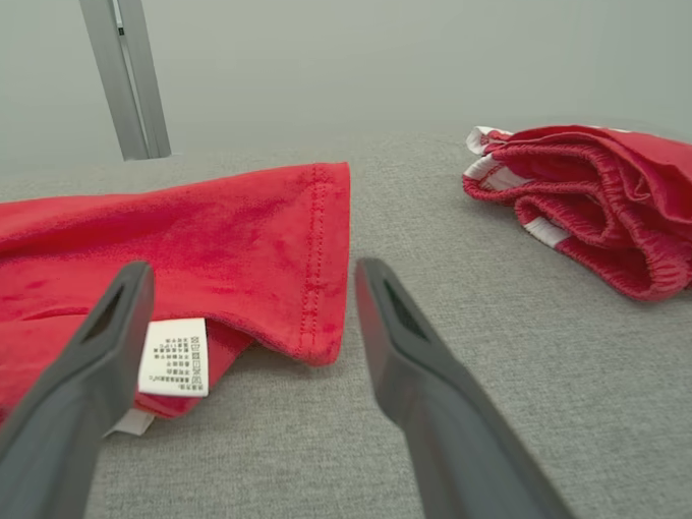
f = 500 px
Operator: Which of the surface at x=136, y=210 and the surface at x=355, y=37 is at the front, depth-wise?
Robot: surface at x=136, y=210
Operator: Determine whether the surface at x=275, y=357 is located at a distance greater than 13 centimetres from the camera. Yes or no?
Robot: yes
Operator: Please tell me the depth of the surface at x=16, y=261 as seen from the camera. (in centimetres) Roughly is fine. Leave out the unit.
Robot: 19
